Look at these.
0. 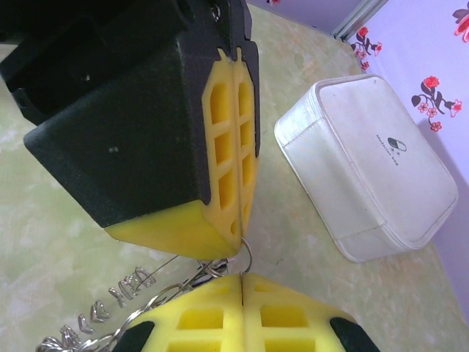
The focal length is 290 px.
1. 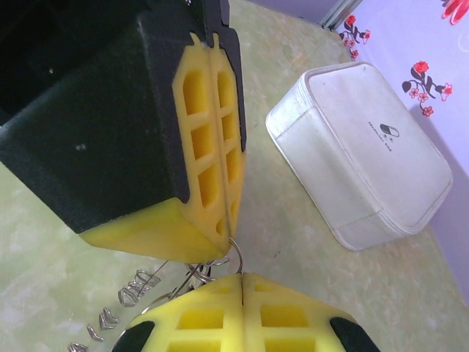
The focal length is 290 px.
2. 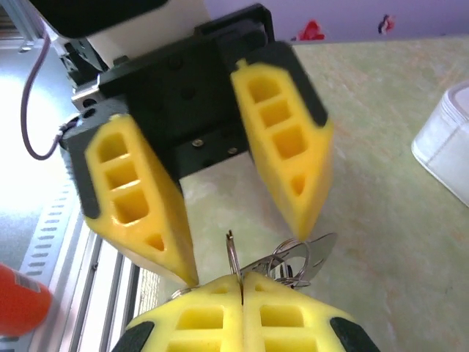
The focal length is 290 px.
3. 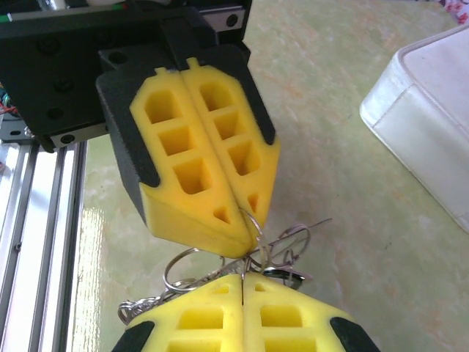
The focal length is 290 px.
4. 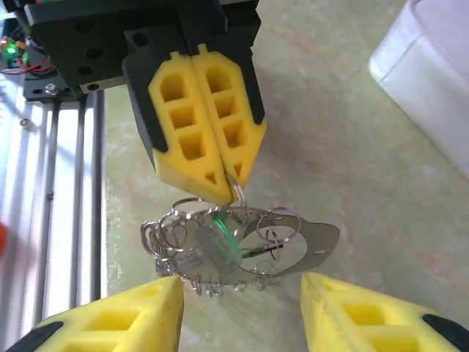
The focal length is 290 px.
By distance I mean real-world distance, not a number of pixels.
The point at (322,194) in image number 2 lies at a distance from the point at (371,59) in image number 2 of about 22.4 in.
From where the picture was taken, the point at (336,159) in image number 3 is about 14.9 in away.
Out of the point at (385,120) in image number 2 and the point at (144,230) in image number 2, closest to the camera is the point at (144,230) in image number 2.
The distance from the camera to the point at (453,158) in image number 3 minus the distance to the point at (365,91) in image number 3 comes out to -5.0 in.
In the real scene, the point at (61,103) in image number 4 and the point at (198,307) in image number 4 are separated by 11.4 in, point to point.
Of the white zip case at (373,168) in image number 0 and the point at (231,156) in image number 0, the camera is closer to the point at (231,156) in image number 0.
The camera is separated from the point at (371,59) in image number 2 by 22.0 in.
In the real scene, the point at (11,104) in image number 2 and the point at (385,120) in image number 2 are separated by 25.1 in, point to point.
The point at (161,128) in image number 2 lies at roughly 5.4 in from the camera.
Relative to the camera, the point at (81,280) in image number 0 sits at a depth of 9.8 in.
